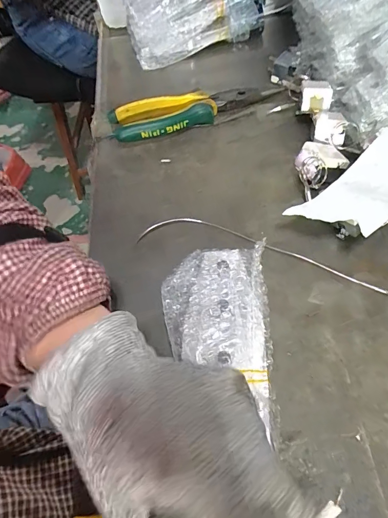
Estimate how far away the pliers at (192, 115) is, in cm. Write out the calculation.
Opposite edges: (112, 127), (283, 89)
Actual span across the view ≈ 19.0 cm
Apparent span = sqrt((283 - 112)^2 + (127 - 89)^2) = 175 px
Focal length ≈ 340 px
Distance from the camera = focal length * actual span / apparent span = 340 * 19.0 / 175 = 36.9 cm
